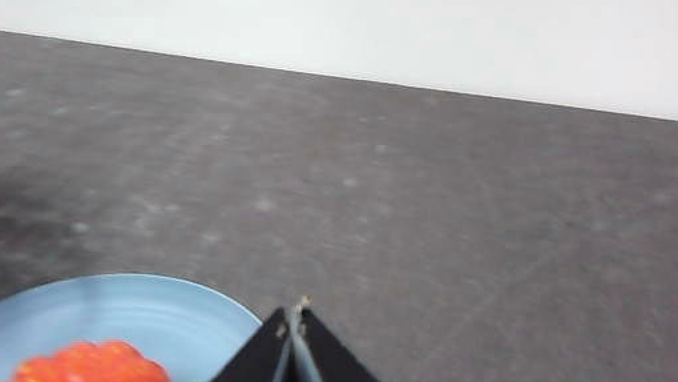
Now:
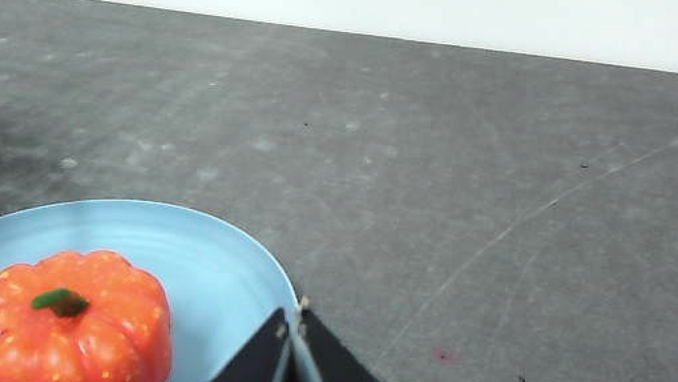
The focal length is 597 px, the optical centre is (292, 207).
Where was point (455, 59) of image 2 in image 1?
[450, 106]
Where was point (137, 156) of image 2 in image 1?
[145, 219]
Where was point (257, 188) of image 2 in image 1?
[257, 251]
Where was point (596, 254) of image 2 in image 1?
[577, 320]
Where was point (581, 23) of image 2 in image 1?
[573, 70]
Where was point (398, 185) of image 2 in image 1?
[391, 247]
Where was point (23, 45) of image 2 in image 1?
[36, 98]
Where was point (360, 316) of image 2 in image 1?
out of view
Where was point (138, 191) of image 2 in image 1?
[146, 256]
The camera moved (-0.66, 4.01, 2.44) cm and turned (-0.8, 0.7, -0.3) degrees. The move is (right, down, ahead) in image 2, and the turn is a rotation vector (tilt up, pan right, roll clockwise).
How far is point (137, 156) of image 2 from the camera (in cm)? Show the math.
Same point in image 1: (145, 219)
Lens distortion: small
Without the rotation = (145, 219) rotated by (0.8, -0.7, 0.3) degrees = (137, 210)
Shift in y = 210 - 156 = 54 px
Pixels from centre = 210 - 207 = 3 px
Depth = (focal length * move down - pixels from centre * move ahead) / shift = (597 * 4.01 - 3 * 2.44) / 54 = (2393.97 - 7.32) / 54 = 2386.65 / 54 = 44.2 cm
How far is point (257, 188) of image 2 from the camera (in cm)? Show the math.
Same point in image 1: (257, 251)
Lens distortion: small
Without the rotation = (257, 251) rotated by (0.8, -0.7, 0.3) degrees = (250, 242)
Shift in y = 242 - 188 = 54 px
Pixels from centre = 242 - 207 = 35 px
Depth = (focal length * move down - pixels from centre * move ahead) / shift = (597 * 4.01 - 35 * 2.44) / 54 = (2393.97 - 85.4) / 54 = 2308.57 / 54 = 42.8 cm
